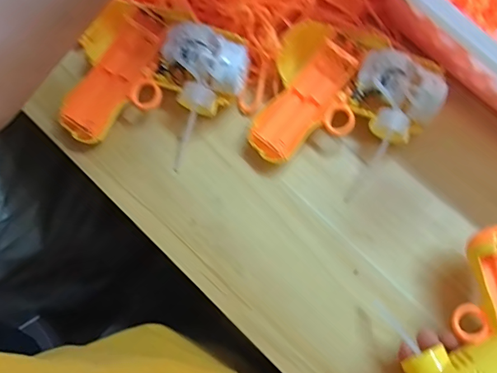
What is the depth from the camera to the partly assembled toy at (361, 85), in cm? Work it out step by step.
Opposite edges: (257, 110), (440, 110)
True size parallel to the image plane ≈ 15.1 cm
Size in the image = 440 - 257 = 183 px
Focal length ≈ 440 px
Distance = focal length × true size / size in the image = 440 × 15.1 / 183 = 36.3 cm
